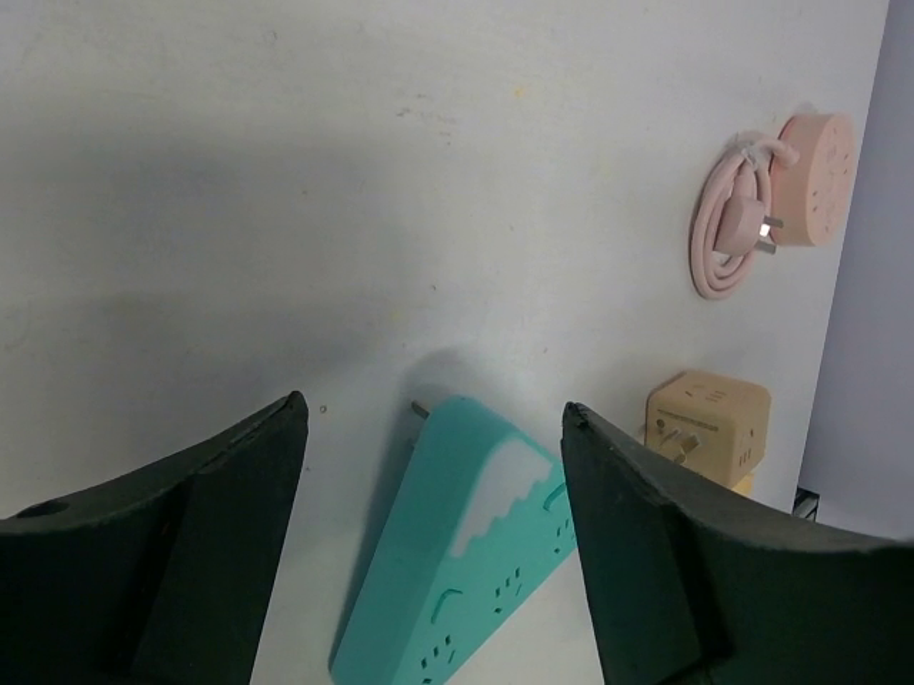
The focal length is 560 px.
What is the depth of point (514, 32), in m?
0.23
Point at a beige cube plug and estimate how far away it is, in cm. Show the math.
Position in the image: (706, 417)
Opposite edges: (648, 412), (764, 441)
Apparent size = sqrt((764 - 648)^2 + (441 - 412)^2) = 120 px
Real size: about 7.5 cm
Distance from the camera = focal length * real size / apparent size = 560 * 7.5 / 120 = 35.0 cm
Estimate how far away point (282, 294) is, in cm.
18.2
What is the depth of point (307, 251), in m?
0.19
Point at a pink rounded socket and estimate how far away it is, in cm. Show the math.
Position in the image: (810, 191)
Opposite edges: (814, 114), (814, 244)
Apparent size = 244 - 114 = 130 px
Real size: about 9.6 cm
Distance from the camera = focal length * real size / apparent size = 560 * 9.6 / 130 = 41.4 cm
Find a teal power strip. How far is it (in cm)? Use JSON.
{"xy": [477, 531], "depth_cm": 20.5}
